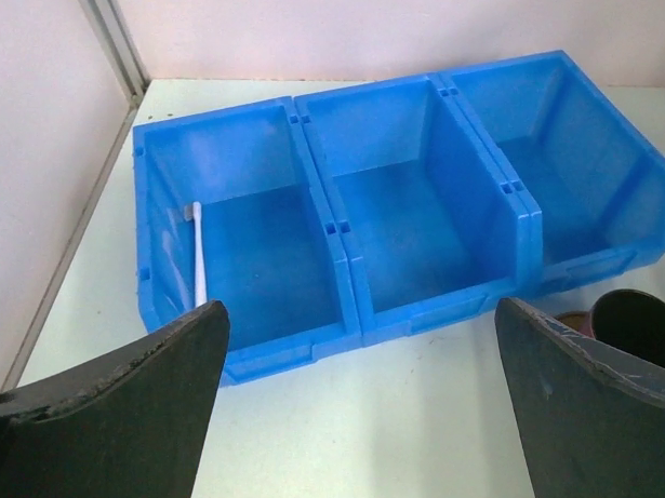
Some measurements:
Between the spot at pixel (x=497, y=26) and the spot at pixel (x=302, y=357), the nearer to the camera turns out to be the spot at pixel (x=302, y=357).
Going straight from the spot at pixel (x=181, y=24) to the spot at pixel (x=611, y=368) covers 69.8 cm.
The distance between the lens and the spot at pixel (x=552, y=280) is 40.1 cm.
The depth at the spot at pixel (x=441, y=478) is 36.2 cm.
